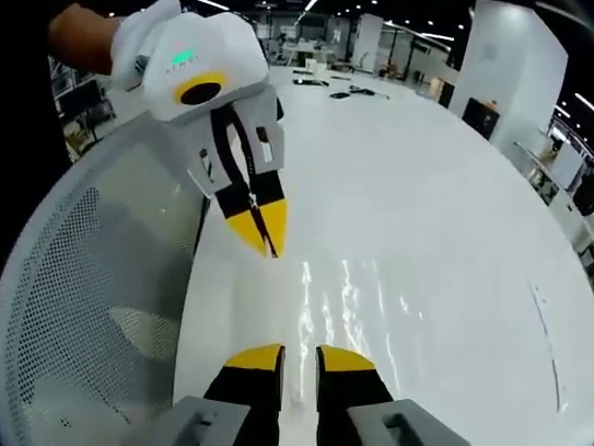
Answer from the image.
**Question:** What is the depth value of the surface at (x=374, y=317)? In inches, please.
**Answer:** 9 inches

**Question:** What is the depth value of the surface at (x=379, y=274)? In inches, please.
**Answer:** 11 inches

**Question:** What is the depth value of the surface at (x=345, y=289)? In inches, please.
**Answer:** 10 inches

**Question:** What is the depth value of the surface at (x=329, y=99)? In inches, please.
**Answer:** 30 inches

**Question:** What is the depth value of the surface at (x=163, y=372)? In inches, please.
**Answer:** 6 inches

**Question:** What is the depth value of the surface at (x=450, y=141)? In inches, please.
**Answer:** 27 inches

